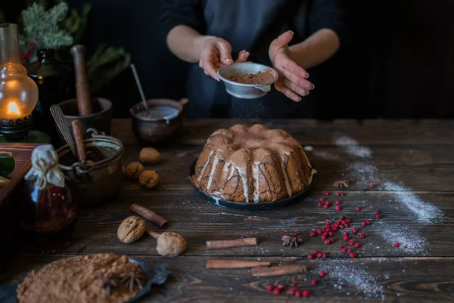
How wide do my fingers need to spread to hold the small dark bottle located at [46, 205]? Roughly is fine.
0.1 m or so.
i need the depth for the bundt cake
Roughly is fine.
It's roughly 1.3 m from the lens.
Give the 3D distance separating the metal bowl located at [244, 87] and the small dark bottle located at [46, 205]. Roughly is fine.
Roughly 0.4 m.
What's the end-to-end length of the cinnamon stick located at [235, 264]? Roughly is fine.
I make the cinnamon stick located at [235, 264] about 0.1 m.
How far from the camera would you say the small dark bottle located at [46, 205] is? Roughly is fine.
The small dark bottle located at [46, 205] sits about 1.1 m away.
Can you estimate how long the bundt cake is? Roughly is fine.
Roughly 0.2 m at its longest.
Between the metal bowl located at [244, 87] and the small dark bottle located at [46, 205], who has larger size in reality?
It'd be the small dark bottle.
